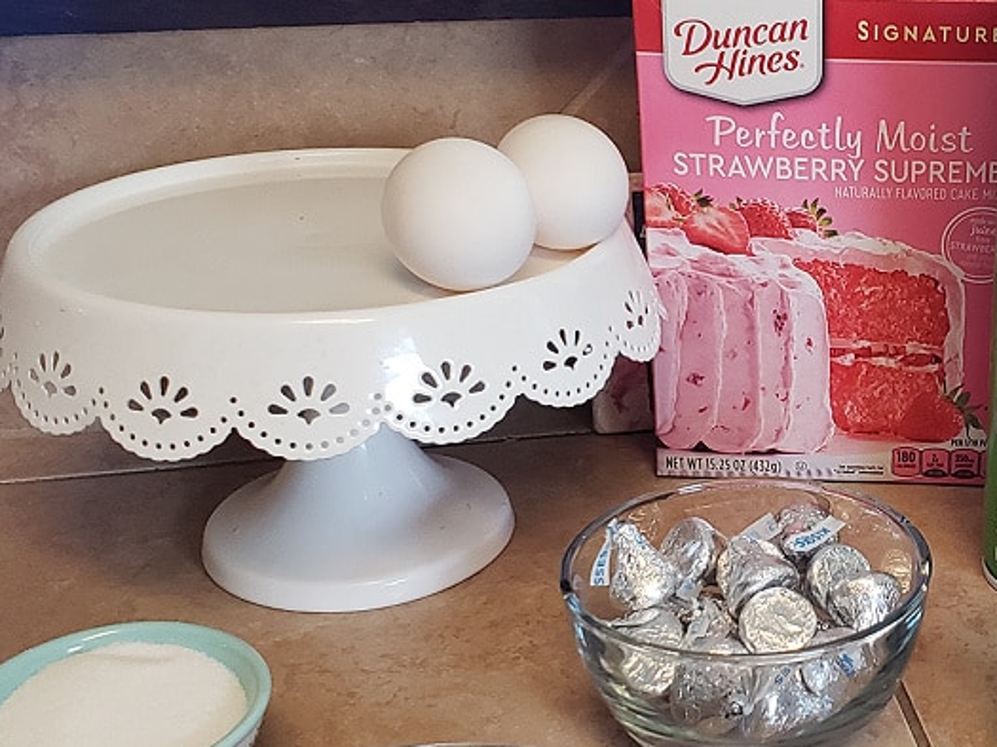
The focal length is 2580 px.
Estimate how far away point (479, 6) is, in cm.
97.8
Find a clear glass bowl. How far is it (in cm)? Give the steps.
Location: (743, 683)
Endpoints: (580, 652), (918, 626)
Apparent size = √((918 - 580)² + (652 - 626)²) = 339 px
Actual size ≈ 10.8 cm
Depth = focal length × actual size / apparent size = 2580 × 10.8 / 339 = 82.2 cm
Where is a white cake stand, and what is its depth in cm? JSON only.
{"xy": [304, 360], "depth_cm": 84.7}
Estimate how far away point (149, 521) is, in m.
0.992
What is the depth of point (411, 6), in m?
0.973
